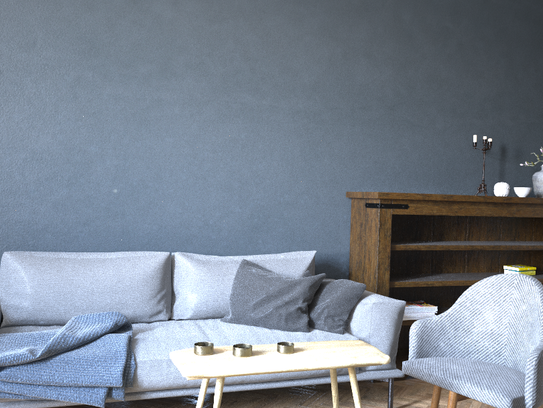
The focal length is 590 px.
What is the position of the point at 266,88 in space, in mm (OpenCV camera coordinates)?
(-31, -733, 3805)

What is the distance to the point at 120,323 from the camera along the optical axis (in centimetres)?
289

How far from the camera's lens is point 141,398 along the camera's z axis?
268cm

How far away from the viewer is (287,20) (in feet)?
12.6

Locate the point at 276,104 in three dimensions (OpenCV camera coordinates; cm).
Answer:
(3, -64, 383)

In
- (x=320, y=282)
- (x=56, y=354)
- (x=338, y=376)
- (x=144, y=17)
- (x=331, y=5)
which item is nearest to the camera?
(x=56, y=354)

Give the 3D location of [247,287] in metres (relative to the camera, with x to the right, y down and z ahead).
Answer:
(-0.13, 0.45, 3.23)

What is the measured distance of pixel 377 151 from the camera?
405cm

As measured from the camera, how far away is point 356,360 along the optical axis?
6.95 ft

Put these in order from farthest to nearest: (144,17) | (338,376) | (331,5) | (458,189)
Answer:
(458,189)
(331,5)
(144,17)
(338,376)

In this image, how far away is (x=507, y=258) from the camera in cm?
435

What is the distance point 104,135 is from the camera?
351 centimetres

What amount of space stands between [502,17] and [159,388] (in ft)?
11.6

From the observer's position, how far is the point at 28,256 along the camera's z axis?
3.12 m

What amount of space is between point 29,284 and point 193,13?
1836 mm

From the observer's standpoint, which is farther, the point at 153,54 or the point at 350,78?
the point at 350,78

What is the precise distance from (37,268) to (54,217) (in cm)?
44

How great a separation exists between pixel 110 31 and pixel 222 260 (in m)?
1.48

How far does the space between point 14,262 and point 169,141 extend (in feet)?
3.66

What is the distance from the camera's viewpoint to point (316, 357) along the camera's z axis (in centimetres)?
214

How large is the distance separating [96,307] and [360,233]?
1681 mm

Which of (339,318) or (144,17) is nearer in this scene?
(339,318)

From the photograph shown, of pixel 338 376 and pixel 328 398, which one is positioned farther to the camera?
pixel 328 398
